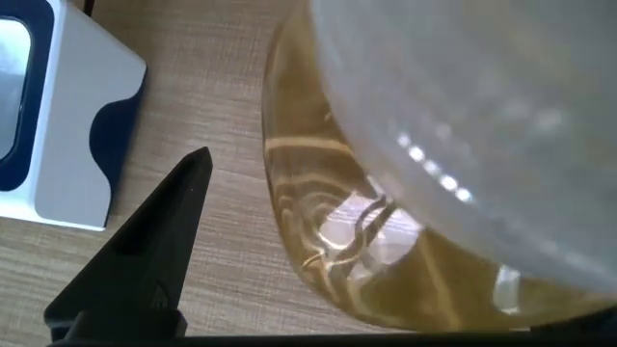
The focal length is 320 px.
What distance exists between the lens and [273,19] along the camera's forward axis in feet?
0.665

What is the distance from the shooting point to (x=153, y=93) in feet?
0.649

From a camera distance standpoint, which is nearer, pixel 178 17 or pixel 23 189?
pixel 23 189

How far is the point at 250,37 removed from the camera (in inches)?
7.92

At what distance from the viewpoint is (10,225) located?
19.3 cm

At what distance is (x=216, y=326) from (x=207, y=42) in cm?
17.1

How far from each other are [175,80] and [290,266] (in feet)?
0.445

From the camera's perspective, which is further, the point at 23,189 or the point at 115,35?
the point at 115,35

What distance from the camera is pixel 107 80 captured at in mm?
179

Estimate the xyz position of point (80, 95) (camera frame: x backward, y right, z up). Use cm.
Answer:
(-16.7, -12.3, 4.1)

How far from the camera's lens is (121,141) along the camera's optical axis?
187mm

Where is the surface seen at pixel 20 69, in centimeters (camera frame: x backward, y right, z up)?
(-16.1, -14.9, 5.3)

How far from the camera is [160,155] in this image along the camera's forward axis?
189 mm

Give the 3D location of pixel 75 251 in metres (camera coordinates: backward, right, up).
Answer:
(-0.186, -0.140, -0.048)

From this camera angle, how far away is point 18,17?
16.1 cm

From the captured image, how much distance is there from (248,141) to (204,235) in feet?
0.197

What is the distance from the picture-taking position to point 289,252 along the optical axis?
0.175 m

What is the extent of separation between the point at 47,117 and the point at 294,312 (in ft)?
0.523

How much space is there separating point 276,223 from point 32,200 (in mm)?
118

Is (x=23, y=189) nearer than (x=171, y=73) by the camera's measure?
Yes

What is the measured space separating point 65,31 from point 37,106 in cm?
4.1
